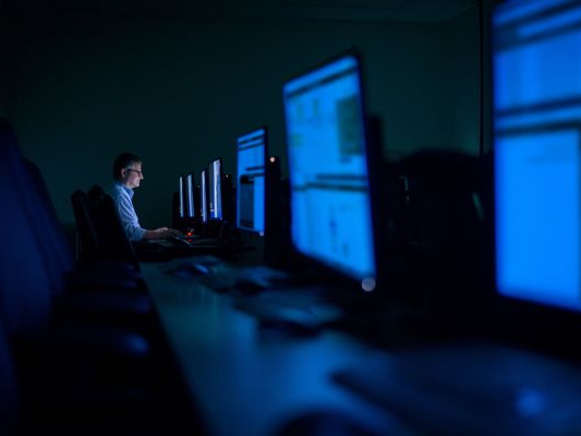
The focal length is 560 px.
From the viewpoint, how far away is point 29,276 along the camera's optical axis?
4.34 ft

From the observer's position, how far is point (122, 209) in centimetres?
404

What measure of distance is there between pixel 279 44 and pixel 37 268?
189 inches

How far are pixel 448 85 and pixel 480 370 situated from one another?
237 inches

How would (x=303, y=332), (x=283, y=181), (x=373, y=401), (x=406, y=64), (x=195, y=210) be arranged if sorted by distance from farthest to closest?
(x=406, y=64) > (x=195, y=210) > (x=283, y=181) > (x=303, y=332) > (x=373, y=401)

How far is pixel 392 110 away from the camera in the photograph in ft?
20.2

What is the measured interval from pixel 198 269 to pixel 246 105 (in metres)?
4.06

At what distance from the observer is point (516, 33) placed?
814mm

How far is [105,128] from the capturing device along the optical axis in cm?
537

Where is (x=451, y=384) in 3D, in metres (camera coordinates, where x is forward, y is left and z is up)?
(0.72, -0.20, -0.21)

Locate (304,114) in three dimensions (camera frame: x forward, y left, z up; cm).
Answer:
(141, -4, 26)

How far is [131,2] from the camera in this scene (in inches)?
199

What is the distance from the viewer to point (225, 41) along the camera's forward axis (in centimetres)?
565

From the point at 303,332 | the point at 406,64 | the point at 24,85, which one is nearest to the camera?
the point at 303,332

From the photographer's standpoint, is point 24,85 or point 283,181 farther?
point 24,85

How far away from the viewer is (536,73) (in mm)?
773

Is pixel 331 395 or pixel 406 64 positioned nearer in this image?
pixel 331 395

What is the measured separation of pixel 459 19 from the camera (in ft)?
19.7

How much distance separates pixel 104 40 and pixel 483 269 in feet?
16.9

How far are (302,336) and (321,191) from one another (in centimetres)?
42

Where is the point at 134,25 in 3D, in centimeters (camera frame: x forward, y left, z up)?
(541, 151, 187)

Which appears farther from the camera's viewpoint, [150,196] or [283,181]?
[150,196]

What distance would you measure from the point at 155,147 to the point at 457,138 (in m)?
3.30
